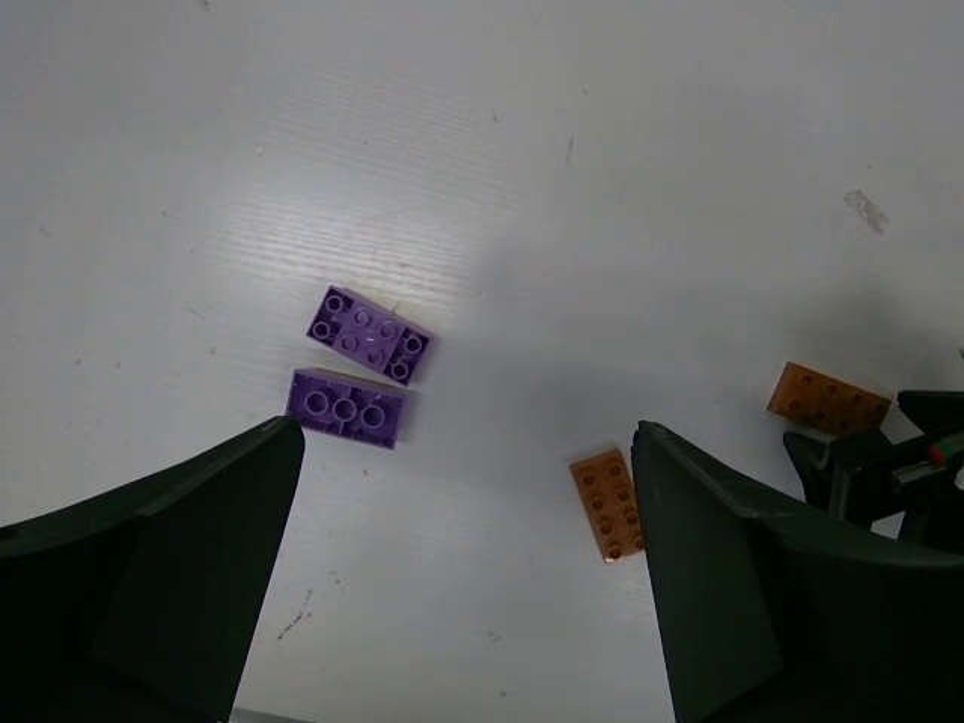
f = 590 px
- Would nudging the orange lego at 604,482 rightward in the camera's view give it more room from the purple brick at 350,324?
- Yes.
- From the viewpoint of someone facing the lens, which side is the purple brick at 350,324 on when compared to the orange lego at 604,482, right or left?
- Right.
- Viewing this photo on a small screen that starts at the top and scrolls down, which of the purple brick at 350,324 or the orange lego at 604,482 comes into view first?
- The purple brick.
